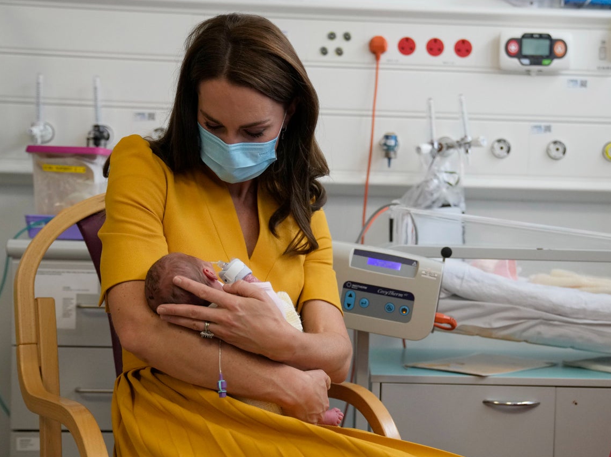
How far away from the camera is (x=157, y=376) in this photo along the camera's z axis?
4.07 ft

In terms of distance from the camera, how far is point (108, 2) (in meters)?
2.39

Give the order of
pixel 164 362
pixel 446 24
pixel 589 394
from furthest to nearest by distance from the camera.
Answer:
1. pixel 446 24
2. pixel 589 394
3. pixel 164 362

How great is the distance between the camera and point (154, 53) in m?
2.41

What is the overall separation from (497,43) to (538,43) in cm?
16

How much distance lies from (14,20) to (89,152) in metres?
0.75

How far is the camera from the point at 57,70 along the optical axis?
2.39 metres

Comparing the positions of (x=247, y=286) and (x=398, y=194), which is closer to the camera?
(x=247, y=286)

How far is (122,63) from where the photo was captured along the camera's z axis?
94.7 inches

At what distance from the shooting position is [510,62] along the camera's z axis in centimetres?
244

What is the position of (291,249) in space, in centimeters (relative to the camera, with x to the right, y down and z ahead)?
(-3, 5, 145)

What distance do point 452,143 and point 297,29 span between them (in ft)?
2.51

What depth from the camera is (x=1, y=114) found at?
2379 millimetres

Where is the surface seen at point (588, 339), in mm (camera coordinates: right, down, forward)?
(806, 317, 1745)

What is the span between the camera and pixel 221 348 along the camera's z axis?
1.15 meters

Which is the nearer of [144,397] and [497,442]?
[144,397]

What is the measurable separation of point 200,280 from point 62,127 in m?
1.54

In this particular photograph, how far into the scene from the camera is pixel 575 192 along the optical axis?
2491 mm

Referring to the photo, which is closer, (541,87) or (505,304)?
(505,304)

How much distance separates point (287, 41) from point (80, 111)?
132 centimetres

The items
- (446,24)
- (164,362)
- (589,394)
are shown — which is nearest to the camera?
(164,362)

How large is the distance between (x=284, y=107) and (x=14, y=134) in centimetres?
148

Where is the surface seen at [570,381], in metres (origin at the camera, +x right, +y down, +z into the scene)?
(0.73, 0.42, 1.69)
